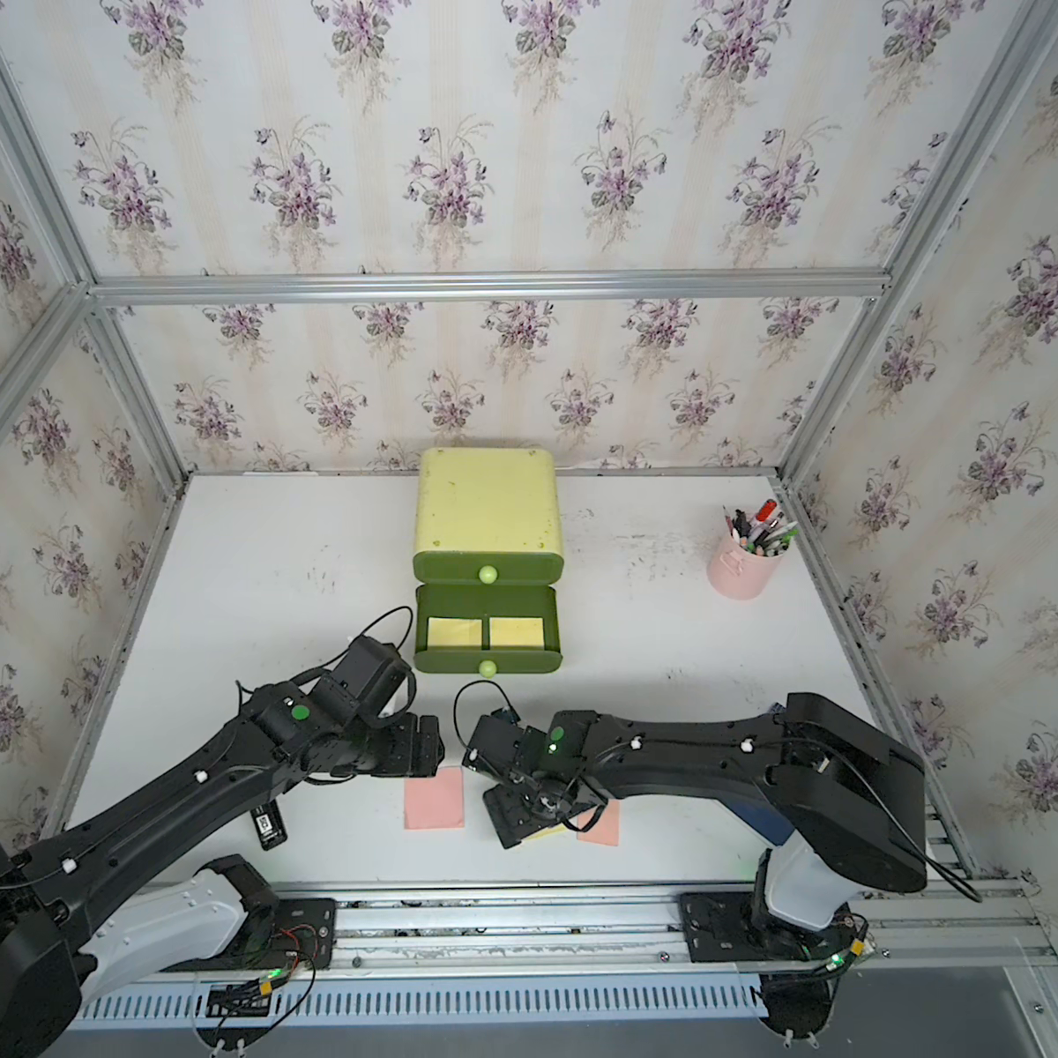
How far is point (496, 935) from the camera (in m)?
0.76
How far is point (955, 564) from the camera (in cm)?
90.2
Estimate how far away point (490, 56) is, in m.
0.78
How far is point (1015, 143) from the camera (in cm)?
78.5
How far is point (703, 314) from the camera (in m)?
1.04
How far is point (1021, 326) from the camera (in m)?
0.80
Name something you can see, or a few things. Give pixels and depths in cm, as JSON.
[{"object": "pens in cup", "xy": [766, 532], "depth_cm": 101.5}]
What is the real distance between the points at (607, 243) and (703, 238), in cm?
14.1
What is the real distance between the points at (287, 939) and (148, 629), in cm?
52.3
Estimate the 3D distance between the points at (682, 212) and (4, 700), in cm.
111.7
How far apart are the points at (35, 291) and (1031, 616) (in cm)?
134.6
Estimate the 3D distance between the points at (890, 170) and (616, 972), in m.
1.08
